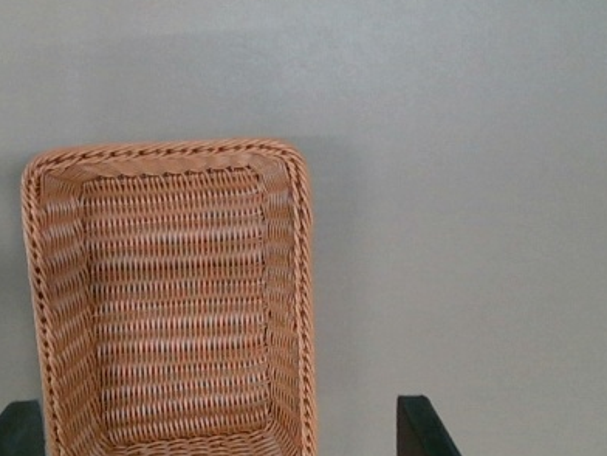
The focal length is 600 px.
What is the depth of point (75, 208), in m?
0.554
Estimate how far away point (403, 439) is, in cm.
14.3
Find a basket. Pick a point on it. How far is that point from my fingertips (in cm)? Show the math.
Where the fingertips would meet: at (221, 408), depth ~ 16.4 cm
Basket: at (169, 248), depth ~ 57.1 cm
Forward = object depth - fingertip depth = 57.1 - 16.4 = 40.7 cm
Right of the fingertips ~ -7.6 cm
Down from the fingertips ~ -0.4 cm
Total distance = sqrt(forward**2 + right**2 + down**2) = sqrt(40.7**2 + (-7.6)**2 + (-0.4)**2) = 41.4 cm
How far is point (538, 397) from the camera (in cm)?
61.7
